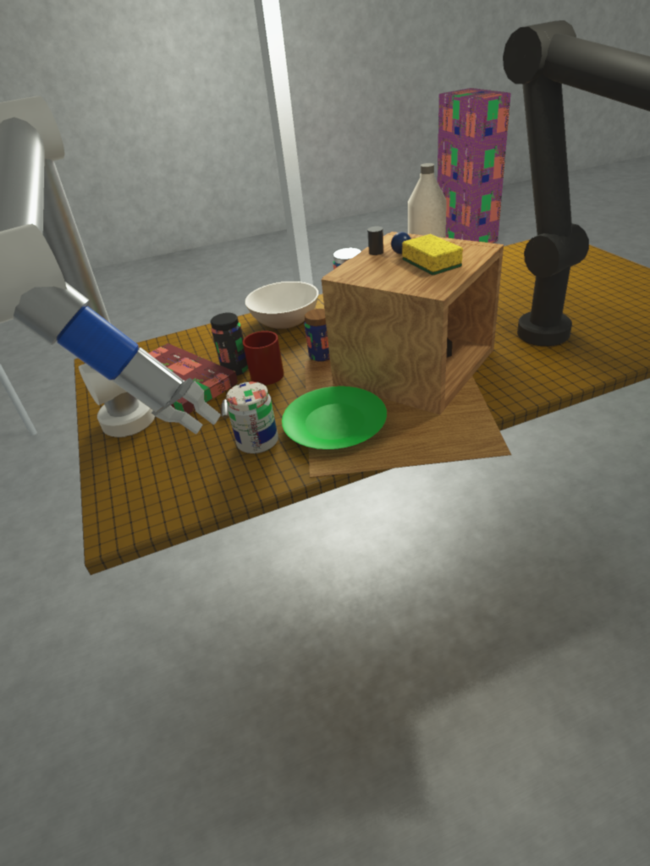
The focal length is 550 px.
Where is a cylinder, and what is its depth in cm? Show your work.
Pixel: (375, 240)
Endpoints: (375, 226), (376, 254)
Apparent size = √((376 − 375)² + (254 − 226)²) = 28 px
Physical size ≈ 5.0 cm
Depth = focal length × physical size ÷ apparent size = 550 × 5.0 ÷ 28 = 98.2 cm
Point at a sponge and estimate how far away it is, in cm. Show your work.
Pixel: (432, 254)
Endpoints: (403, 242), (460, 266)
Apparent size = √((460 − 403)² + (266 − 242)²) = 62 px
Physical size ≈ 11.2 cm
Depth = focal length × physical size ÷ apparent size = 550 × 11.2 ÷ 62 = 99.4 cm
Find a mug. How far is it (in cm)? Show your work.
Pixel: (263, 358)
Endpoints: (258, 331), (268, 384)
Apparent size = √((268 − 258)² + (384 − 331)²) = 54 px
Physical size ≈ 11.4 cm
Depth = focal length × physical size ÷ apparent size = 550 × 11.4 ÷ 54 = 116.1 cm
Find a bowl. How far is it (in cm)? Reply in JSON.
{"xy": [282, 302], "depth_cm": 142.6}
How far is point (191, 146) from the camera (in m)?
3.606
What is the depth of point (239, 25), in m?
3.320
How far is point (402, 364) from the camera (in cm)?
100.2
